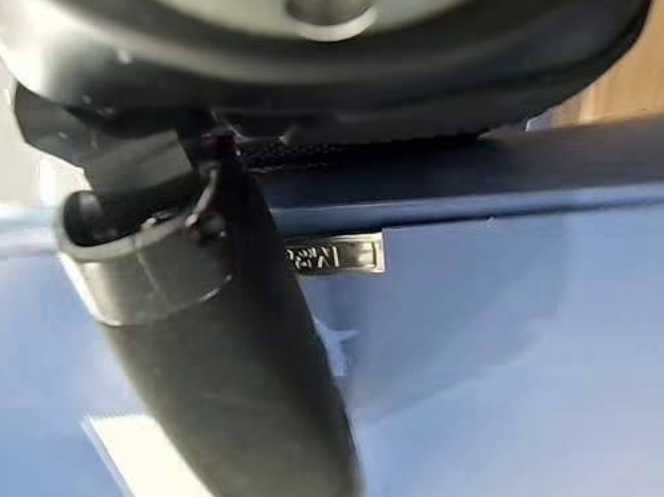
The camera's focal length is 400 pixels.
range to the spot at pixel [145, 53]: 4.6 centimeters
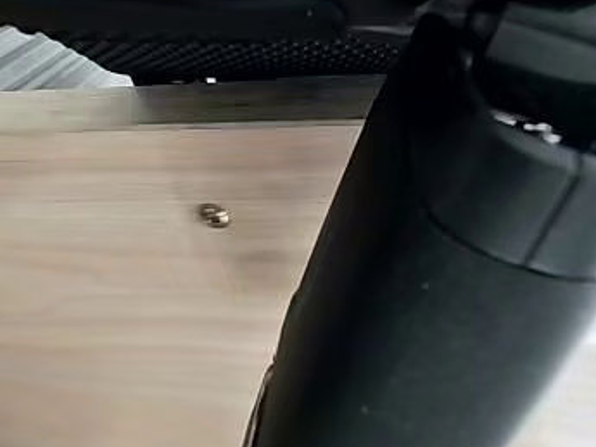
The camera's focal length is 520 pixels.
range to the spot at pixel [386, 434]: 6.4 centimeters
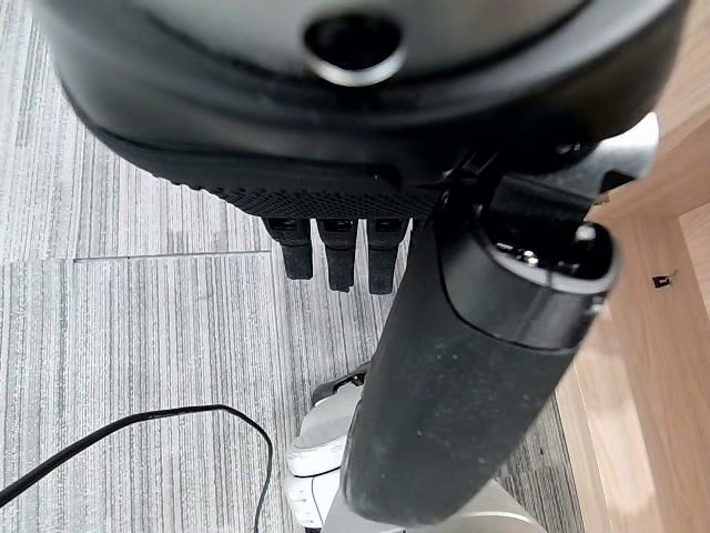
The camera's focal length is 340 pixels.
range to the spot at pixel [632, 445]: 55.6 centimeters
